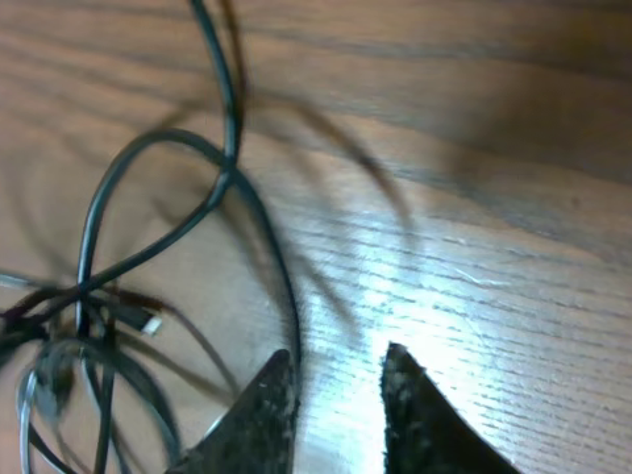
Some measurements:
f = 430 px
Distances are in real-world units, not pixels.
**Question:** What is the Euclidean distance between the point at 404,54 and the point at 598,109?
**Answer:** Approximately 2.2 inches.

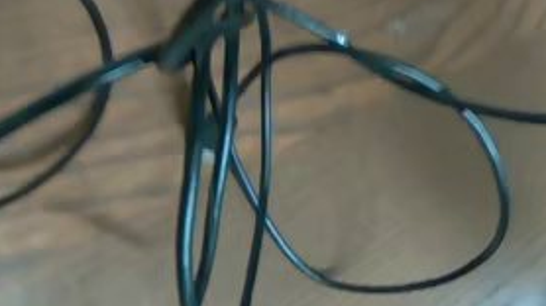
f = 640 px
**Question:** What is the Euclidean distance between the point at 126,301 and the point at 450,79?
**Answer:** Approximately 11.6 inches.

